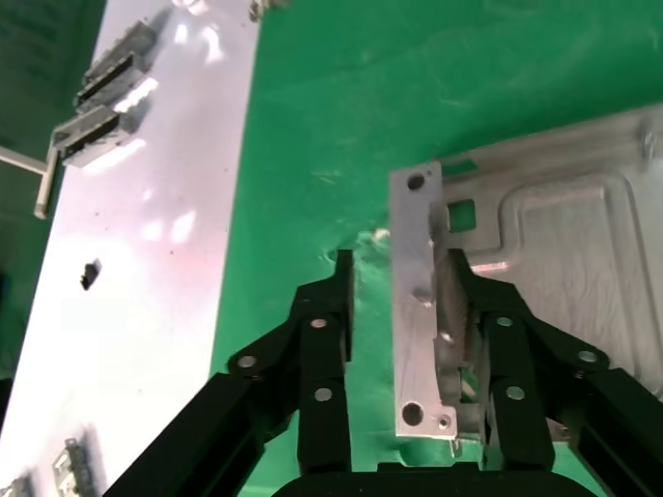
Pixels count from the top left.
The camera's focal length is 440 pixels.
(1) Please tell me the depth of the plate near (592, 269) as seen from the camera. Use m. Number only.
Solution: 0.172
(2) the spot at pixel (652, 175) further from lens than the spot at pixel (284, 38)
Solution: no
(3) Need depth of the spot at pixel (393, 82) from the camera. Use m. Number only.
Solution: 0.256
(4) The spot at pixel (252, 56): less than 0.2 meters from camera?
Solution: no
